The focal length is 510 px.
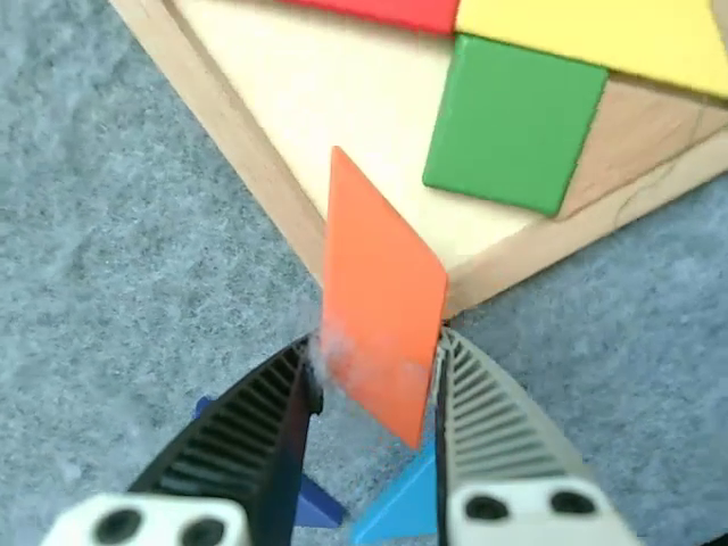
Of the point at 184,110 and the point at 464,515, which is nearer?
the point at 464,515

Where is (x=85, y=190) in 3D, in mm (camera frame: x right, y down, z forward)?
(-77, -23, 143)

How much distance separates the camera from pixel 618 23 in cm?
11.5

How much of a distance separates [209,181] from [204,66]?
0.097 feet

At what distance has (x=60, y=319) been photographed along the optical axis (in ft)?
0.518

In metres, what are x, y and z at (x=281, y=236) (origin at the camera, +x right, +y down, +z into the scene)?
(-0.024, -0.011, 0.146)

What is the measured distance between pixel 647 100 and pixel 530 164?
0.030m

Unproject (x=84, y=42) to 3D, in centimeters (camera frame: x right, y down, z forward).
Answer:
(-7.0, -5.8, 12.9)

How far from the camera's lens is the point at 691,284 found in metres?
0.147

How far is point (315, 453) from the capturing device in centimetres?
17.4

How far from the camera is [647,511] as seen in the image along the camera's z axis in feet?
0.589

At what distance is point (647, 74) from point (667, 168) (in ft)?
0.080

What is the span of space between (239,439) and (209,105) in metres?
0.084

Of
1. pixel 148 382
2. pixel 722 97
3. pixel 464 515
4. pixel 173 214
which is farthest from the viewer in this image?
pixel 148 382

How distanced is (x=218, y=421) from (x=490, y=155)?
8.7 cm

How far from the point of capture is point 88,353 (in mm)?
162

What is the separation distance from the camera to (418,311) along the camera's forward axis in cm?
12.3

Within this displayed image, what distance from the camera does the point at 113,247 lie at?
5.85 inches

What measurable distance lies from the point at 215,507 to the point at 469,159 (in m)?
0.095

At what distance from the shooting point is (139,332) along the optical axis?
159mm

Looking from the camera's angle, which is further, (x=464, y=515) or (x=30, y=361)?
(x=30, y=361)

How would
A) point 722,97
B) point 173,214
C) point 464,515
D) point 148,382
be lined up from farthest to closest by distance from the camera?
point 148,382
point 173,214
point 722,97
point 464,515

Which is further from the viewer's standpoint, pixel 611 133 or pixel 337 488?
pixel 337 488
